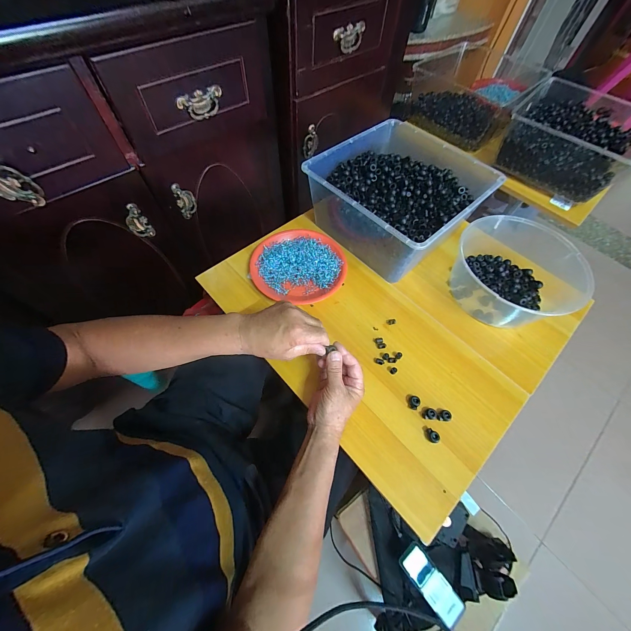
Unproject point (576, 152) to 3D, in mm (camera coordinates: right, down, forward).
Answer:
(736, -459, 774)

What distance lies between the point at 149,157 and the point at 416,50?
1.290m

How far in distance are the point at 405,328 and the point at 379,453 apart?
0.229 metres

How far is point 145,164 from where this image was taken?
543mm

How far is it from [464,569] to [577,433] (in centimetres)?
78.5

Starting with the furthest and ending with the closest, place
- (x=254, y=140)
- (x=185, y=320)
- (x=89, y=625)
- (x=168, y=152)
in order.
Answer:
(x=254, y=140) > (x=168, y=152) > (x=185, y=320) > (x=89, y=625)

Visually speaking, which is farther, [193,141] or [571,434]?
[571,434]

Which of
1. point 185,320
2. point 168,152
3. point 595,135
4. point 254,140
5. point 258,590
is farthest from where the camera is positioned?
point 595,135

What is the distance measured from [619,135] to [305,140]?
905 millimetres

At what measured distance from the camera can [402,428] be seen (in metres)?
0.447

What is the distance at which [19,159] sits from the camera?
0.413m

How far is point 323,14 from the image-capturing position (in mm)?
544

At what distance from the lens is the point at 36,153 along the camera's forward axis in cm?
42.2

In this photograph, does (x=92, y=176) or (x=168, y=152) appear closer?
(x=92, y=176)

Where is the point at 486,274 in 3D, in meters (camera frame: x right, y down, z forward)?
(0.371, -0.089, 0.597)

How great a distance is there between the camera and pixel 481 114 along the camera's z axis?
0.911 m

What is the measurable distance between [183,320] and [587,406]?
1424mm

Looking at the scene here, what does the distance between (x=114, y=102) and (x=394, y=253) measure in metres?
0.531

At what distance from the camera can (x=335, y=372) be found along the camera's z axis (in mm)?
403

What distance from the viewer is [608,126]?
31.33 inches

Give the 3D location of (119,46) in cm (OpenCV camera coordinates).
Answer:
(-28.5, -39.2, 39.9)

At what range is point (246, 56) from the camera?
1.699 ft

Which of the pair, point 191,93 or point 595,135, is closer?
point 191,93
